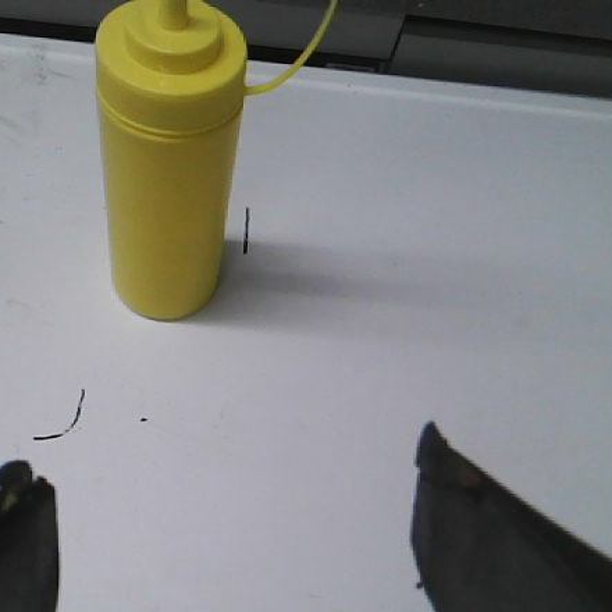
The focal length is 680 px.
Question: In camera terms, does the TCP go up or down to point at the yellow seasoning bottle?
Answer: up

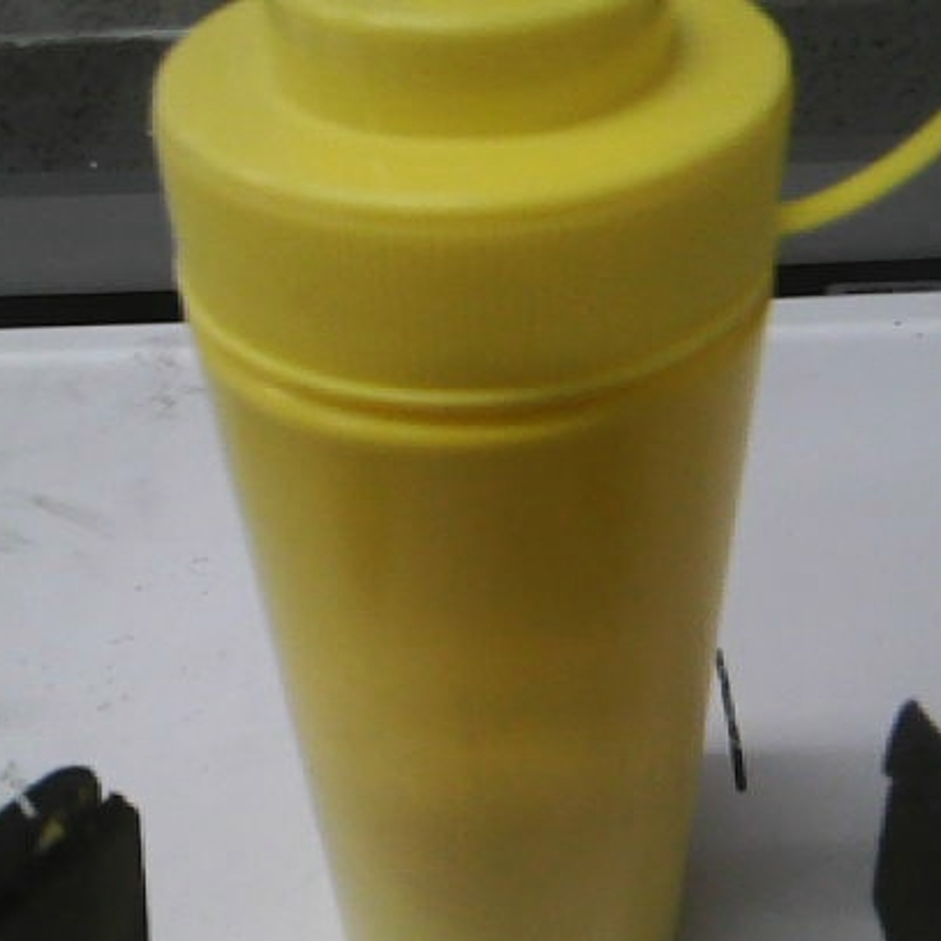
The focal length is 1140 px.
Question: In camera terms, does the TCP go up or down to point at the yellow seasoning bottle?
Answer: up

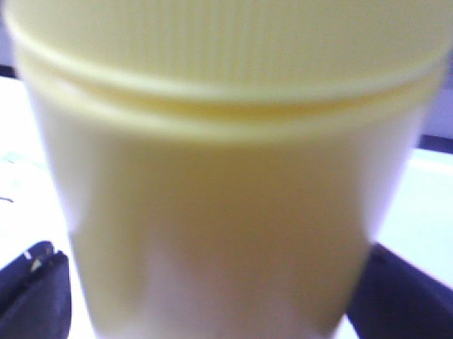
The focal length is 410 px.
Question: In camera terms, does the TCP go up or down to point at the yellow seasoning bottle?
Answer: up

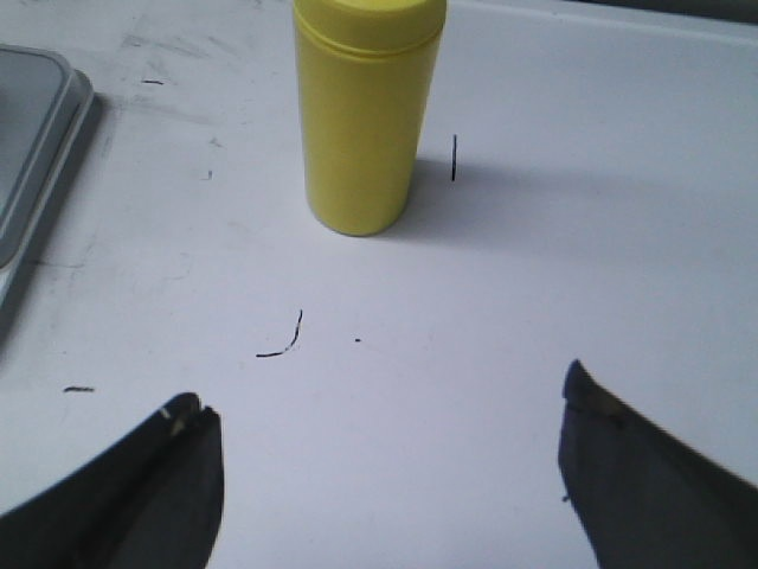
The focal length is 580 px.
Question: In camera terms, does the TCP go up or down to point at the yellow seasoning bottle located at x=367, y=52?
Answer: up

